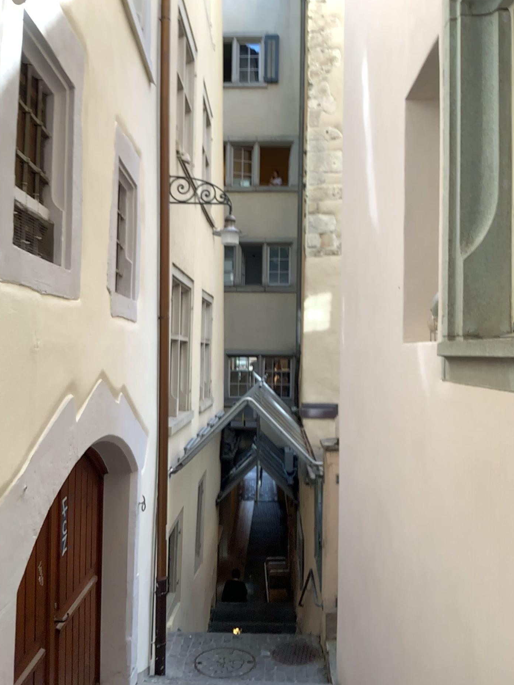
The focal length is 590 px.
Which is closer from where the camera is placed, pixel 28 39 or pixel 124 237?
pixel 28 39

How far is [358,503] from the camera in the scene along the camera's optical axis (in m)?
4.07

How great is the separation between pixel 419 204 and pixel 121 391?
238 cm

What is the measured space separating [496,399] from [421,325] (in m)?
1.03

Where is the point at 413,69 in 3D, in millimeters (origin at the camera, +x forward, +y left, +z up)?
(2677, -710, 1239)

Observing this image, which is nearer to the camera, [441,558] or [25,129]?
[441,558]

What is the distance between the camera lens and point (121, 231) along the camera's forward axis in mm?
4092

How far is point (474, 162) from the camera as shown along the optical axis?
2.14 meters

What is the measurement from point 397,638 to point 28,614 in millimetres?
2004

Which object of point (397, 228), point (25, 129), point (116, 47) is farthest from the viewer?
point (116, 47)

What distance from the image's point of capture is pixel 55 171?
9.49ft

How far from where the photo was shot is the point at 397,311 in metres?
2.99

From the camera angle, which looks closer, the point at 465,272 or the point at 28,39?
the point at 465,272

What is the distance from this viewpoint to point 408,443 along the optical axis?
272 centimetres

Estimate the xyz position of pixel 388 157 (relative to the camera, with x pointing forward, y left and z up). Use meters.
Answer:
(3.12, -0.70, 0.98)

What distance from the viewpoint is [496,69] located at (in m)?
2.12

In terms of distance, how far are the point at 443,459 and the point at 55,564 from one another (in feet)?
8.53

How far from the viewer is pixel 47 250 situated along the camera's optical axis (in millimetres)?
2705

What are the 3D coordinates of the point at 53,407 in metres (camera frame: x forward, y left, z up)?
(2.75, 0.94, -0.30)

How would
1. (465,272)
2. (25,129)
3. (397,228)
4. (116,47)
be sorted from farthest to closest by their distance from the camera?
(116,47) > (397,228) > (25,129) > (465,272)

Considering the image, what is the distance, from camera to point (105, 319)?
12.1 feet

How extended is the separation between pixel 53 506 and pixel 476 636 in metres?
2.47

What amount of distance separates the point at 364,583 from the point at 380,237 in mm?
2205
